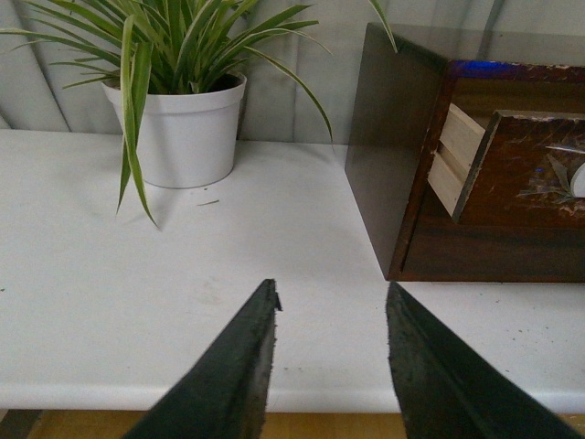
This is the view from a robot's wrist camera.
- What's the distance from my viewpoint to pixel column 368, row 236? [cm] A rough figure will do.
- approx. 43 centimeters
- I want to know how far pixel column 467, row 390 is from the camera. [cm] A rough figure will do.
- approx. 7 centimeters
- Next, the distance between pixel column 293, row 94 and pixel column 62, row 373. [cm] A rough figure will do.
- approx. 49 centimeters
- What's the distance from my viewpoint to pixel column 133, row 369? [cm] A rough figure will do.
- approx. 27 centimeters
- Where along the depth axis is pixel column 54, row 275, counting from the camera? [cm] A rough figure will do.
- approx. 35 centimeters
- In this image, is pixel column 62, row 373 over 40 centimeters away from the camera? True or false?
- false
